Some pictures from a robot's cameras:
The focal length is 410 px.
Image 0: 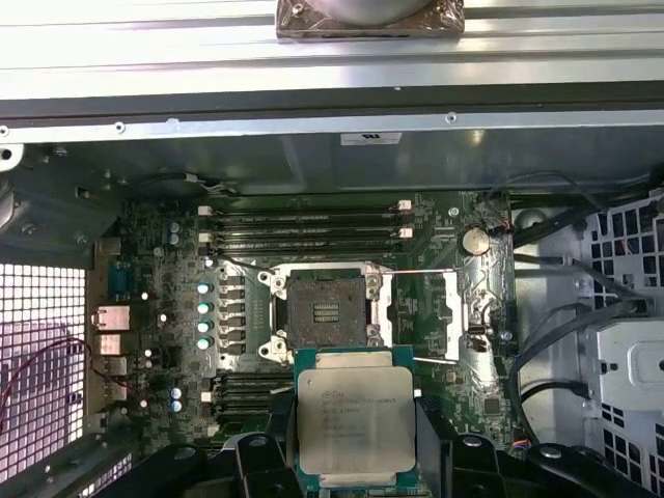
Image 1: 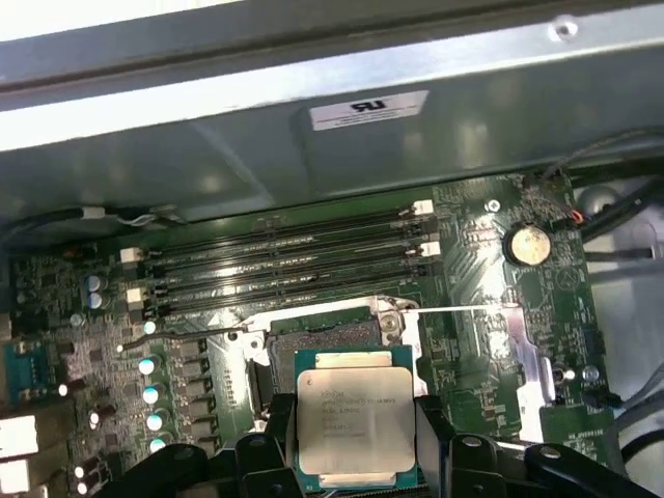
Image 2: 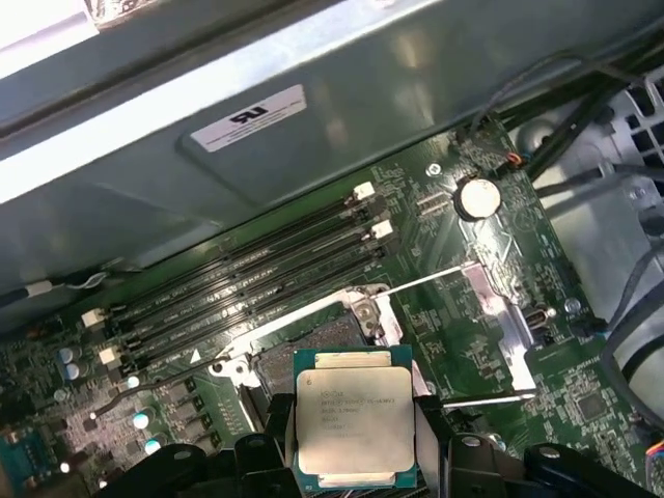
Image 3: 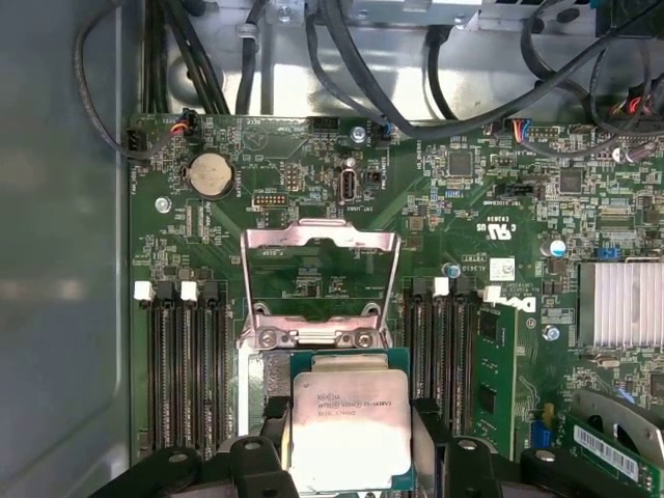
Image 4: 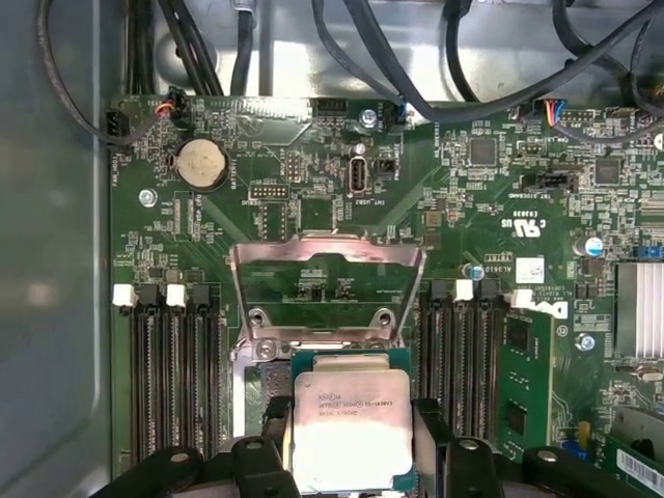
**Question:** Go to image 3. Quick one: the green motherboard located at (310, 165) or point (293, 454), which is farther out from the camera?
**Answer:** The green motherboard located at (310, 165).

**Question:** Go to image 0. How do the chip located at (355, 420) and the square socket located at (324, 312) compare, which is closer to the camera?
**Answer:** The nearer one is the chip.

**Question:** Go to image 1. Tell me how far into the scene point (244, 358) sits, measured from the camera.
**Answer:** Roughly 214 millimetres from the viewpoint.

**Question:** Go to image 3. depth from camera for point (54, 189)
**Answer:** 143 millimetres or so.

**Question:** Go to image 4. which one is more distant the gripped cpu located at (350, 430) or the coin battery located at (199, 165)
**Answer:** Looks like the coin battery.

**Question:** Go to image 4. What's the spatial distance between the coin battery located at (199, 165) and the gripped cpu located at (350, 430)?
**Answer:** About 120 millimetres apart.

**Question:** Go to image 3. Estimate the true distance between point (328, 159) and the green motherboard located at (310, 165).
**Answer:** I get 9 millimetres.

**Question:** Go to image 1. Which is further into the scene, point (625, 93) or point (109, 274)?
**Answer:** The farther one is point (109, 274).

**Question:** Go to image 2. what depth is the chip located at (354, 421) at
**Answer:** Approximately 150 millimetres.

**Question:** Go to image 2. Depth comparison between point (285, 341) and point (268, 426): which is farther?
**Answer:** I'd go with point (285, 341).

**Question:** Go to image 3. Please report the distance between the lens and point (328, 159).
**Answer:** I'd estimate 203 millimetres.

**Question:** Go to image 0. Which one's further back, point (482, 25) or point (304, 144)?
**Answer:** My answer is point (482, 25).

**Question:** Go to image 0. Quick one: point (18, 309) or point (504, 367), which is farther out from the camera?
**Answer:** Point (504, 367) lies farther out.

